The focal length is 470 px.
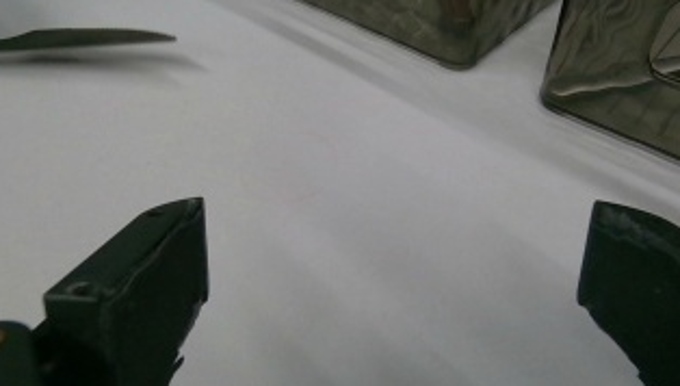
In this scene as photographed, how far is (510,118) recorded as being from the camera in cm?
19.4

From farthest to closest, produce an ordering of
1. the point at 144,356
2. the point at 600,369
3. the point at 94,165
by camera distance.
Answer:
the point at 94,165
the point at 600,369
the point at 144,356

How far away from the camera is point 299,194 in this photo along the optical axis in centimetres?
17.8

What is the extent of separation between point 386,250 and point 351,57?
0.380 feet

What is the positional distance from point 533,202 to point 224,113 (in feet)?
0.449

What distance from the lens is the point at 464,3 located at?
196 millimetres

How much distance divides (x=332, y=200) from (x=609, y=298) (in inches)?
4.11

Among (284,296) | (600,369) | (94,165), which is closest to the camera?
(600,369)

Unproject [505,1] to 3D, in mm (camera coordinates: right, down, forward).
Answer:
(76, -88, 212)

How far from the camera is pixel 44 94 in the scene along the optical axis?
0.784ft

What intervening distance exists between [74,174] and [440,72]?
16.7 cm

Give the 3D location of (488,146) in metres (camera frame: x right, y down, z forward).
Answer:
(0.059, -0.018, 0.185)

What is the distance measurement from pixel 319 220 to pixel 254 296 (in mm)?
35

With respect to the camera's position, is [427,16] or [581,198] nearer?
[581,198]

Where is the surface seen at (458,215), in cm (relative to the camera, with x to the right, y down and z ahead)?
(4.1, 0.8, 16.4)

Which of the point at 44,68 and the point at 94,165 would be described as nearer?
the point at 94,165

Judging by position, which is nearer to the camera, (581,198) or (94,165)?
(581,198)

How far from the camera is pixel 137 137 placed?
0.209 metres

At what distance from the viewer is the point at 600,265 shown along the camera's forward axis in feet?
0.289

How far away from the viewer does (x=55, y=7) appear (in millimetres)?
301

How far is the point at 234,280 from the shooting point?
15.6 cm

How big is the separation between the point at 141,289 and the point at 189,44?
218 mm

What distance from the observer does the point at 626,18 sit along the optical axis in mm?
157
